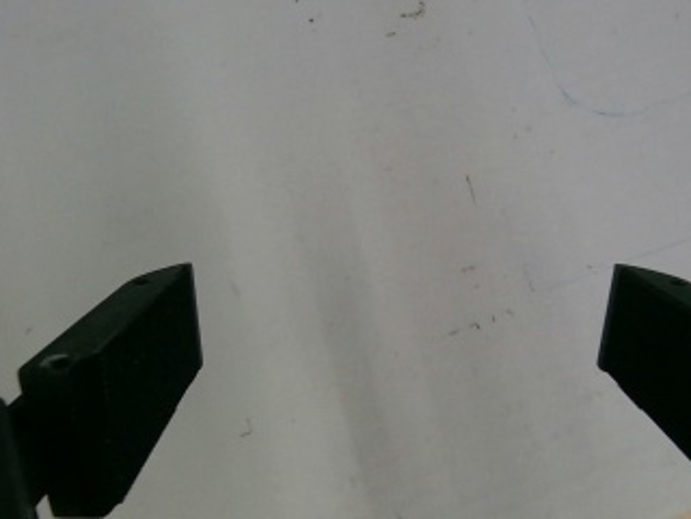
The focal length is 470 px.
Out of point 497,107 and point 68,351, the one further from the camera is point 497,107.
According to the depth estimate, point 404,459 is 8.6 inches from the camera.
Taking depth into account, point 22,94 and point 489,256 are 9.4 inches apart.
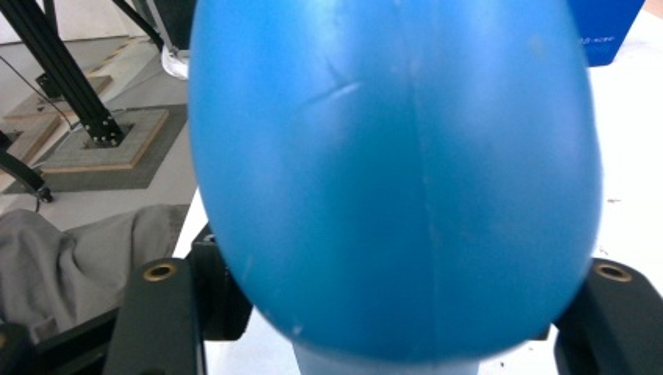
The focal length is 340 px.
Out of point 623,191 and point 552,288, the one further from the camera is point 623,191.
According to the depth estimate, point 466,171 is 1.9 inches from the camera.
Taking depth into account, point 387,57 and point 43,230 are 17.1 inches apart.
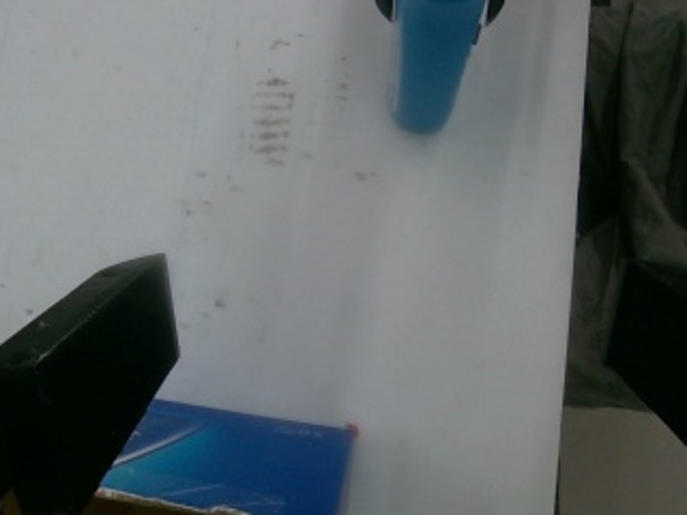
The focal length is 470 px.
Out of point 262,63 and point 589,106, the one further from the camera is point 589,106.
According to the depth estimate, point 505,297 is 13.4 inches from the camera.
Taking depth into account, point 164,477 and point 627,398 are 16.3 inches apart.
